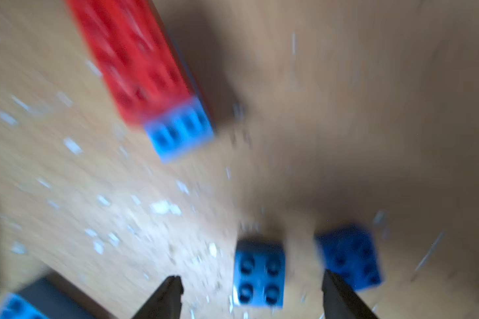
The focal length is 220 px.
Check the distance from my fingertips to the dark-blue squares seen at [258, 274]. A rough figure will do. -> 4 cm
